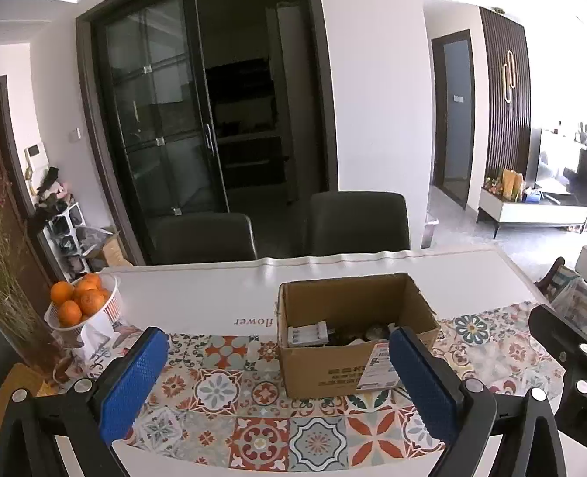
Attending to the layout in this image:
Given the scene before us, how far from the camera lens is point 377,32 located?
110.3 cm

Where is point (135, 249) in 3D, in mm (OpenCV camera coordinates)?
(-1211, 73, 1813)

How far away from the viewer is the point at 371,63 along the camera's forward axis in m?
1.20

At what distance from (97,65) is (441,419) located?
2.16m

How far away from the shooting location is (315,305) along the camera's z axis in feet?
1.58

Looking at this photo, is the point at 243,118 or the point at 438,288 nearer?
the point at 438,288

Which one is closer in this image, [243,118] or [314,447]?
[314,447]

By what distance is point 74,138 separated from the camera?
52.13 inches

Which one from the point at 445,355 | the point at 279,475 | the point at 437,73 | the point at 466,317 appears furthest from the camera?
the point at 437,73

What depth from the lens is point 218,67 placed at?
268.7cm

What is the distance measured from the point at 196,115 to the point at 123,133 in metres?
0.56

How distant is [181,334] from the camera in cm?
55.8

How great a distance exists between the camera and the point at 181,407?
0.39 metres

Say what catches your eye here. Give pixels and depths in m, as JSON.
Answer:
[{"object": "open cardboard box", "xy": [325, 371], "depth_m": 0.358}, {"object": "tiled table runner", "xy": [264, 433], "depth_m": 0.352}]

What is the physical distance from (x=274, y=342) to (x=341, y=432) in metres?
0.24

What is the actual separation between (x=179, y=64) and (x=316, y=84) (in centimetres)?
84.2

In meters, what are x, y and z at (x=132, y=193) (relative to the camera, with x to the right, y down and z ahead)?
(-1.147, -0.337, 1.664)

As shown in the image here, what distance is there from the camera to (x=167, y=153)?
5.132 feet
